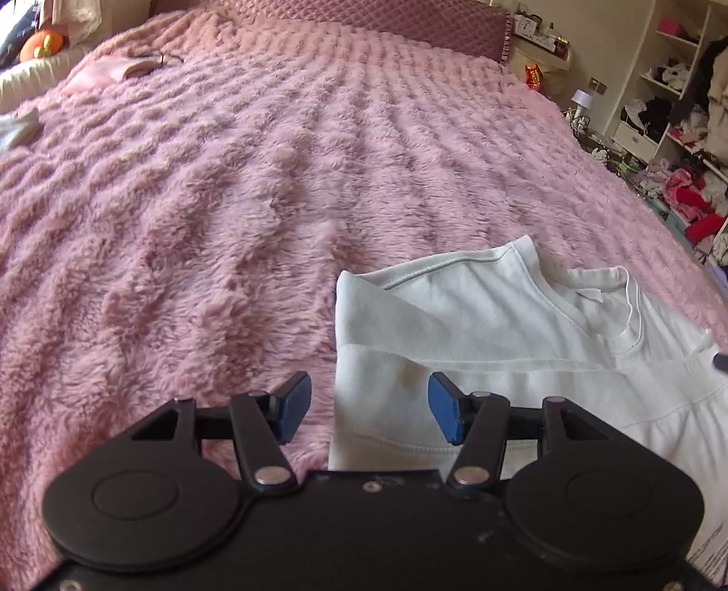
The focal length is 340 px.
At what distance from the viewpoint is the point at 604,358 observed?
211mm

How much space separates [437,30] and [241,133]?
1615 millimetres

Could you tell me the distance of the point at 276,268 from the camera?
0.680 ft

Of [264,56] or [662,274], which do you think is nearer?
[662,274]

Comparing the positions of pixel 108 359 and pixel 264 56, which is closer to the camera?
pixel 108 359

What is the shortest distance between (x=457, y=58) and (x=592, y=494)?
66.24 inches

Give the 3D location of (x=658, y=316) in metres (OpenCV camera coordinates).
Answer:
(0.309, 0.019, 0.269)

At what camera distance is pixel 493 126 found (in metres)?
0.674

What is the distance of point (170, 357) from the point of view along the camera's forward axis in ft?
0.506

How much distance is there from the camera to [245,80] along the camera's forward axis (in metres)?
0.584

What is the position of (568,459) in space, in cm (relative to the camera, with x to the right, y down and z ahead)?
(4.3, 3.5, 5.9)

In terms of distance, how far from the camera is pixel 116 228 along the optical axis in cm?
20.9

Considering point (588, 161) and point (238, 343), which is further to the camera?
point (588, 161)

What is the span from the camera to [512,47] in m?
1.423

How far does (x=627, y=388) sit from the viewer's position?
0.192m

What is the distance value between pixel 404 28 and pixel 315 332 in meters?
1.799

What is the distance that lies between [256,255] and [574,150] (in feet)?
3.211
